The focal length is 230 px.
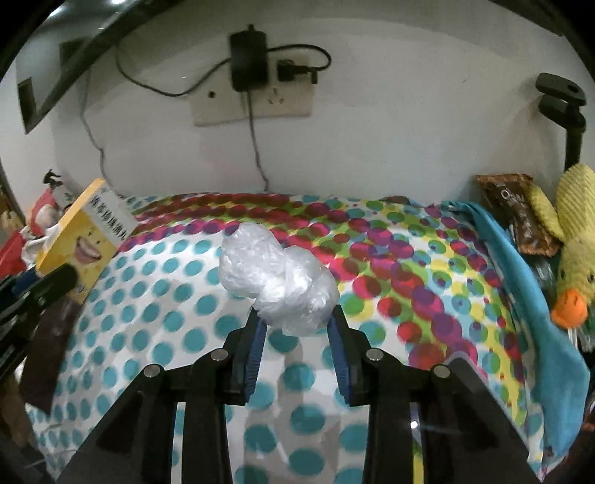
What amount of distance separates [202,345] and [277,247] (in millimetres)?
125

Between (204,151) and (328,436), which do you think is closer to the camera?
(328,436)

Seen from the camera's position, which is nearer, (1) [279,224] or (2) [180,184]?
(1) [279,224]

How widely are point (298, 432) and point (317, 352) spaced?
0.066 m

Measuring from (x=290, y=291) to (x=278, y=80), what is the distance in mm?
242

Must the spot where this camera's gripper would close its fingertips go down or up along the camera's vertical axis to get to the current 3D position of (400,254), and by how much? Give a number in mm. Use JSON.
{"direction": "up", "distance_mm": 35}

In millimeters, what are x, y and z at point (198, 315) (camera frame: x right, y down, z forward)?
(-94, 59, 198)

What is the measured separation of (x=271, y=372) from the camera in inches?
6.25

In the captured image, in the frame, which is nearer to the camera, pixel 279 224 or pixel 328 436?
pixel 328 436

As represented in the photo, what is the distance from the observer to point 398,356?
15.7cm

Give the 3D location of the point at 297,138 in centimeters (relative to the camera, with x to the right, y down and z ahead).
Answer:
(0.1, -14.8, 27.0)

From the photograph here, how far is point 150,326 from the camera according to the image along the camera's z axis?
190mm

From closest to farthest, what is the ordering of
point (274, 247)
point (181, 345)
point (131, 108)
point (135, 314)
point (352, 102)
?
1. point (274, 247)
2. point (181, 345)
3. point (135, 314)
4. point (352, 102)
5. point (131, 108)

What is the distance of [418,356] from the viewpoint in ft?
0.505

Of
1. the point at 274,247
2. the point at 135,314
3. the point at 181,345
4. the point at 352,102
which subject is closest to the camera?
the point at 274,247

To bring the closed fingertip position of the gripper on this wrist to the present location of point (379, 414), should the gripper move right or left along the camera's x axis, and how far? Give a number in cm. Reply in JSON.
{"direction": "right", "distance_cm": 2.2}

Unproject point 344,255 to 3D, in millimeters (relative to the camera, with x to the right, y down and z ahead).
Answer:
(50, 2, 237)

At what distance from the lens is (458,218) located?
26.8cm

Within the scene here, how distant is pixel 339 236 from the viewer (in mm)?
256

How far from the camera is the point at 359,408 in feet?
0.435

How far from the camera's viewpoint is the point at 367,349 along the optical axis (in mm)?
84

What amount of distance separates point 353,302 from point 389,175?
0.608 feet

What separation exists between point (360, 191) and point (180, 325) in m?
0.280

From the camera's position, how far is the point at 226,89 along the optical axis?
0.227 meters

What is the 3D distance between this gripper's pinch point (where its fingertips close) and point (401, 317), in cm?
10.6

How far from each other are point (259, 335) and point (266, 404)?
0.275 feet

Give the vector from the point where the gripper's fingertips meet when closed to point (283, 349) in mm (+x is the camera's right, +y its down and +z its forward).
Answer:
(-12, 41, 43)
